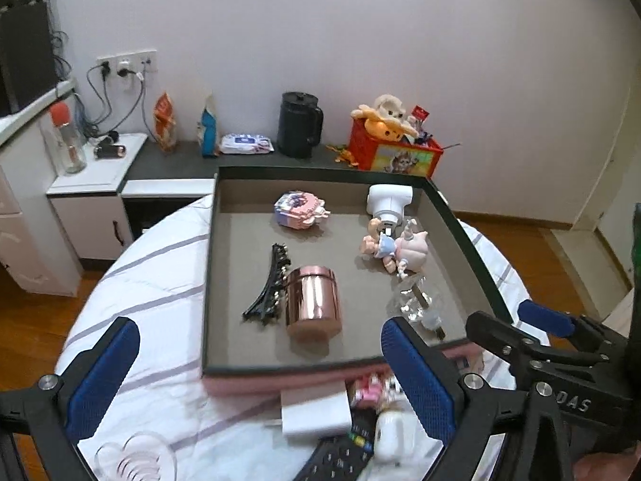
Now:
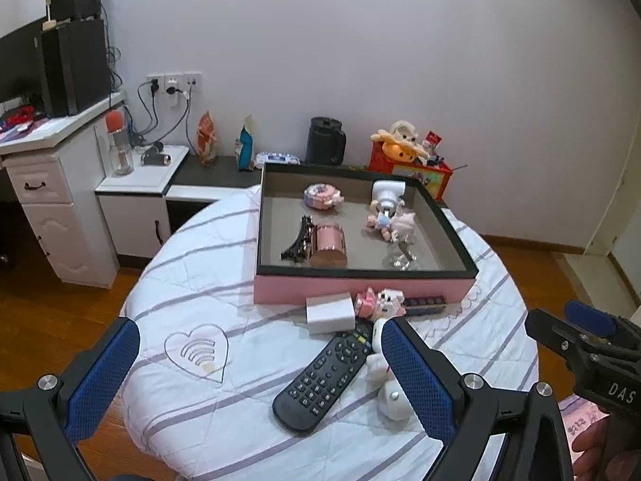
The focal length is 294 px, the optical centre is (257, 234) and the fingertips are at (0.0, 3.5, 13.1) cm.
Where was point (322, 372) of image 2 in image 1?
out of view
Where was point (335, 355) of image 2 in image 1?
[324, 470]
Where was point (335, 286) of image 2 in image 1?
[321, 376]
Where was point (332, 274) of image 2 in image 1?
[316, 368]
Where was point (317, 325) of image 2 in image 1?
[296, 434]
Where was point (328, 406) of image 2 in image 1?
out of view
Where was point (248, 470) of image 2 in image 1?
out of view
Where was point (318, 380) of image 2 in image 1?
out of view
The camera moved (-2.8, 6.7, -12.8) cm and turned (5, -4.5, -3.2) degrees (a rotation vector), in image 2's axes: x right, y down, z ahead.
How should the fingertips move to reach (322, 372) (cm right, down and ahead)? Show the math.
Match in image 1: out of view, so can't triangulate
Depth by eye ≈ 25.0 cm
Right of the camera ≈ 6.2 cm
Down from the camera ≈ 13.0 cm
Offset = (right, down, depth) - fingertips = (6.2, 13.0, 25.0) - (0.0, 3.5, 13.1) = (6.2, 9.5, 11.9) cm
Would closing now pinch that exact spot? no
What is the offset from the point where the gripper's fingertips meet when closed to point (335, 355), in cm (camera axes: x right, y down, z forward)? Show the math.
Match in image 1: (324, 470)
Lens distortion: too large to triangulate
Depth by eye ≈ 26.5 cm
Right of the camera ≈ 7.7 cm
Down from the camera ≈ 11.9 cm
Offset = (right, down, depth) - fingertips = (7.7, 11.9, 26.5) - (0.0, 3.5, 13.1) = (7.7, 8.4, 13.4) cm
Would closing now pinch that exact spot? no
